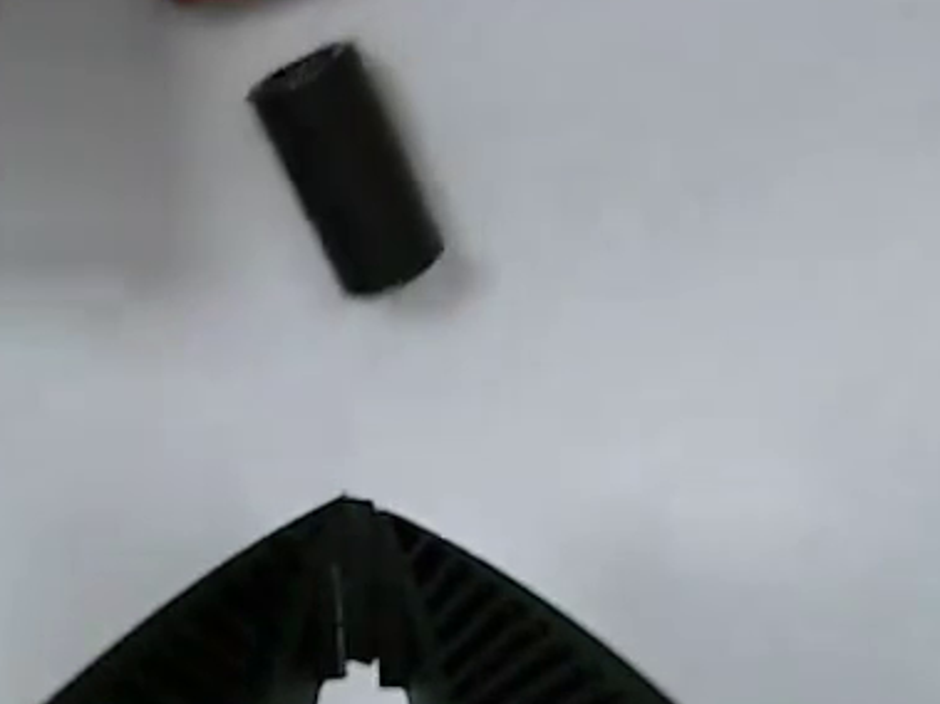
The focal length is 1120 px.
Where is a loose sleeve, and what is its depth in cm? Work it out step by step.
Position in the image: (345, 167)
Edges: (297, 60), (405, 282)
Apparent size = sqrt((405 - 297)**2 + (282 - 60)**2) = 247 px
Actual size ~ 3.7 cm
Depth = focal length * actual size / apparent size = 1120 * 3.7 / 247 = 16.8 cm
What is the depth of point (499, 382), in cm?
19.4
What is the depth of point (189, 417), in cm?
19.7
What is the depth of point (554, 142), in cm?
17.8
